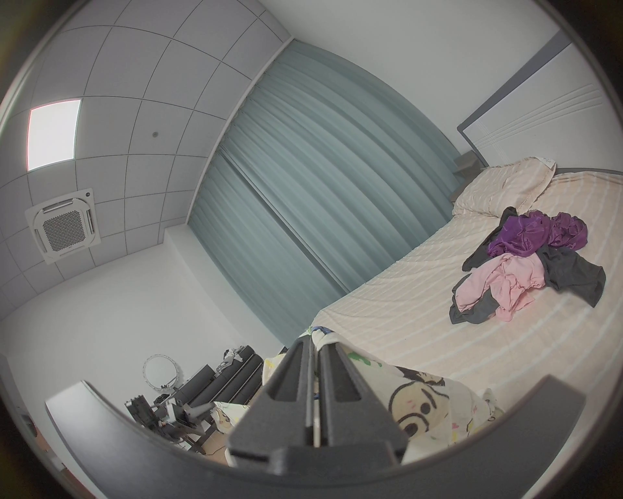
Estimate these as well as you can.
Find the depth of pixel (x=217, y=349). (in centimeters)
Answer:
214.9 cm
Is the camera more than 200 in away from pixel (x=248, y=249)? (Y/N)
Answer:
N
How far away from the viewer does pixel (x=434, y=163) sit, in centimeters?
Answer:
118.9 cm
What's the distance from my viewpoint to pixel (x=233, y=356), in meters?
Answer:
1.994 m
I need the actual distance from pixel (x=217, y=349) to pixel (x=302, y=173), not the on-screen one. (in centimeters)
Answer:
273.1 cm
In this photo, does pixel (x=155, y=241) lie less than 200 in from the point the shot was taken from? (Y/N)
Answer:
Y
